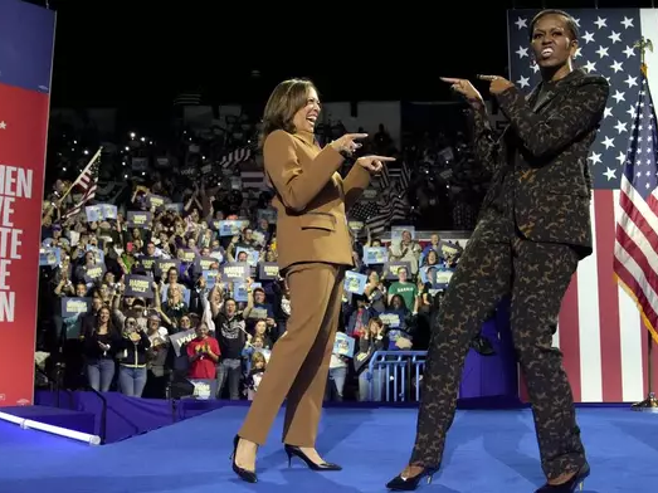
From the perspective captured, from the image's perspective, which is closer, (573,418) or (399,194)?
(573,418)

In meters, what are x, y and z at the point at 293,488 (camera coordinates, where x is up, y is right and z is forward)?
(-0.69, -0.10, 2.15)

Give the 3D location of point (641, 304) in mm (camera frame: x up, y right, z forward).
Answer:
(-404, 2154, 5118)

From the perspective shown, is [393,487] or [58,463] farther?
[58,463]

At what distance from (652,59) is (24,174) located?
16.1 ft

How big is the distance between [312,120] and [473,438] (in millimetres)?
1598

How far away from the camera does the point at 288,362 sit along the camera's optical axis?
2440 millimetres

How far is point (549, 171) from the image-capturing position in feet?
6.76

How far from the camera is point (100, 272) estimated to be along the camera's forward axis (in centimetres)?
795

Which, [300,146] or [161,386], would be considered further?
[161,386]

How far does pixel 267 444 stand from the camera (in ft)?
10.4

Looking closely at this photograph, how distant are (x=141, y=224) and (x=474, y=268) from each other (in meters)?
7.71

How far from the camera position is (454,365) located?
213 cm

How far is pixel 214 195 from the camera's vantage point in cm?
1077

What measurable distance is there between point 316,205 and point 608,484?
1.24m

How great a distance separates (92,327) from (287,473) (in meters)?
4.87

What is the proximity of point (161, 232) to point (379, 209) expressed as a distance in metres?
2.96

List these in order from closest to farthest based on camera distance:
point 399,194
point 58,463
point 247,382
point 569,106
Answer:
point 569,106 → point 58,463 → point 247,382 → point 399,194

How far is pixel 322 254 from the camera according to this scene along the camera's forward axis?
8.05 ft

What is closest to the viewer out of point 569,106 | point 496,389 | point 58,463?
point 569,106

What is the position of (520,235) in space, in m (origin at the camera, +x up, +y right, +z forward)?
(0.03, 0.53, 2.06)

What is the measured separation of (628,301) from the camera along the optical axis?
224 inches

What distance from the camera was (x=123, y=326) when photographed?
7024 mm
